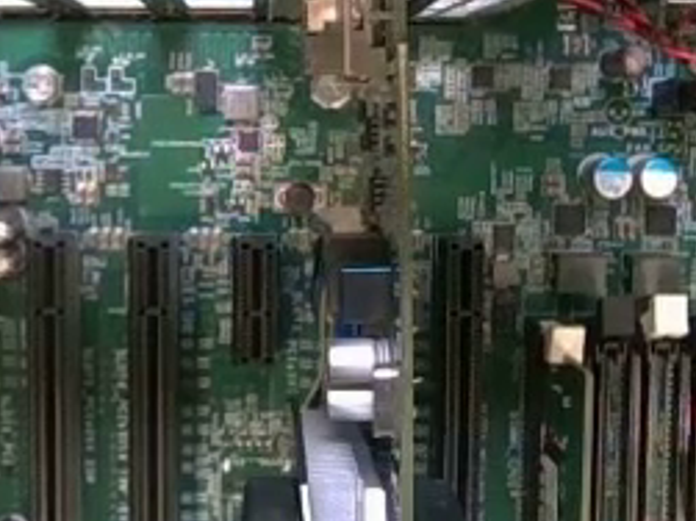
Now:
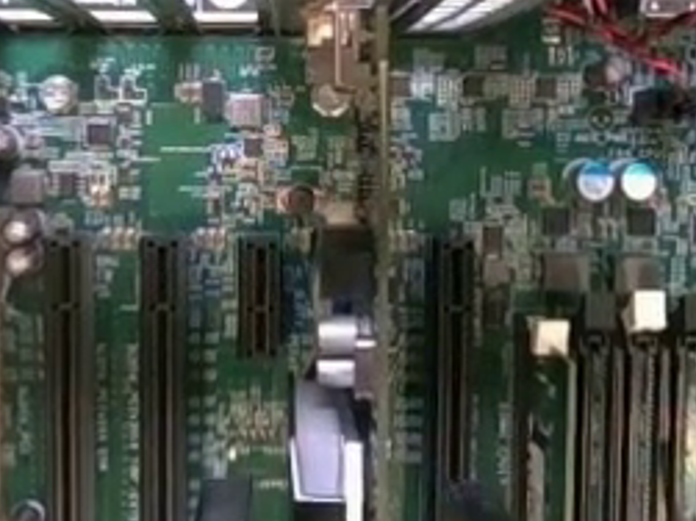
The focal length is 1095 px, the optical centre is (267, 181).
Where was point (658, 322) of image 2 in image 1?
[680, 328]
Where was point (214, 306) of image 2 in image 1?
[208, 309]
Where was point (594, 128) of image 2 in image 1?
[611, 122]
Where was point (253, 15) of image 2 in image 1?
[249, 1]
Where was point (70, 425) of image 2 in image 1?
[55, 435]
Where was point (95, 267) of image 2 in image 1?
[81, 268]
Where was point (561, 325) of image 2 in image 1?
[576, 331]
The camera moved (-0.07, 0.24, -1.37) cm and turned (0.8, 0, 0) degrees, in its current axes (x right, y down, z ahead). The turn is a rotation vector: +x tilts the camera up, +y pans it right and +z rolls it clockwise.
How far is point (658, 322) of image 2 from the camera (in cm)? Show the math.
In image 1: (680, 328)
Lens distortion: small
Without the rotation = (680, 328) rotated by (-0.8, 0, 0) degrees = (681, 344)
Shift in x = 681 - 658 = 23 px
Pixels from centre = 681 - 267 = 414 px
Depth = (focal length * move right - pixels from centre * move ahead) / shift = (1095 * (-0.07) - 414 * (-1.37)) / 23 = (-76.65 - (-567.18)) / 23 = 490.53 / 23 = 21.3 cm
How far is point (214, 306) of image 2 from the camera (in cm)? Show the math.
In image 1: (208, 309)
Lens distortion: small
Without the rotation = (208, 309) rotated by (-0.8, 0, 0) degrees = (208, 325)
Shift in y = 325 - 306 = 19 px
Pixels from centre = 325 - 181 = 144 px
Depth = (focal length * move down - pixels from centre * move ahead) / shift = (1095 * 0.24 - 144 * (-1.37)) / 19 = (262.8 - (-197.28)) / 19 = 460.08 / 19 = 24.2 cm
